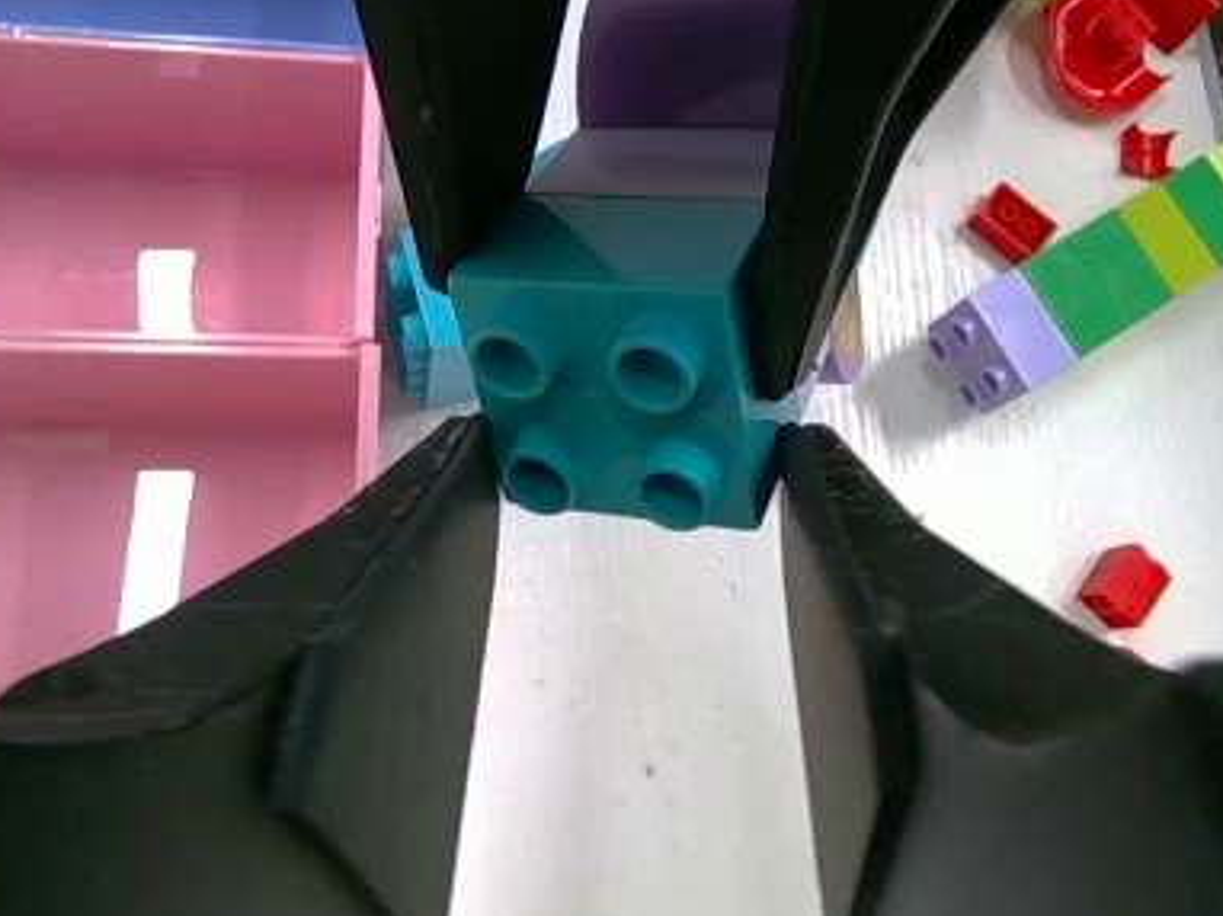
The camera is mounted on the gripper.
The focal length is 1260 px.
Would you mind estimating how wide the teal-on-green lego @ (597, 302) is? Close to 3.0 cm.
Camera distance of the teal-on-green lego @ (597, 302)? Maybe 12.8 cm.
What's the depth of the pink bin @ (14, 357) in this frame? Approximately 27.5 cm.
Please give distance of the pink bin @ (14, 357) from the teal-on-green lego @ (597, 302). Roughly 20.3 cm.
